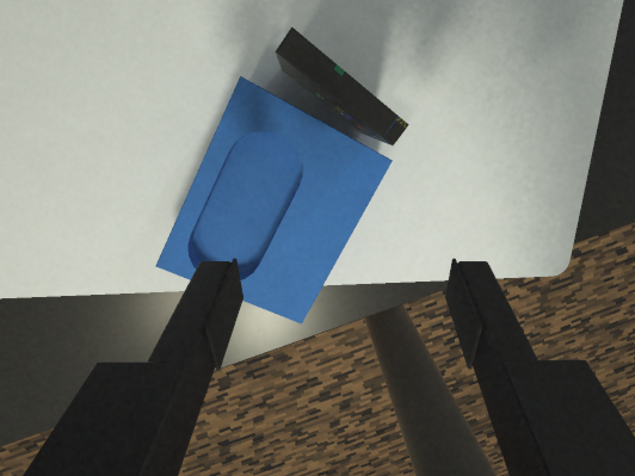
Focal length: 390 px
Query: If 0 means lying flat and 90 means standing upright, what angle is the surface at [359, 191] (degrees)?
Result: 0
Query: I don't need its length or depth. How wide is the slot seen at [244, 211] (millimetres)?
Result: 42
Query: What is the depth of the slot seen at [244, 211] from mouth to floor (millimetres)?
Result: 12
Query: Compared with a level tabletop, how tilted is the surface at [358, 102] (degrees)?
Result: 0
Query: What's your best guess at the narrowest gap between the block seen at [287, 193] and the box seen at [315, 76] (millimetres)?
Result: 6
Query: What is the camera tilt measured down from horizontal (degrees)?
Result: 71
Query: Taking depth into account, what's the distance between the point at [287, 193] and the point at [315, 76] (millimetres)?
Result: 87
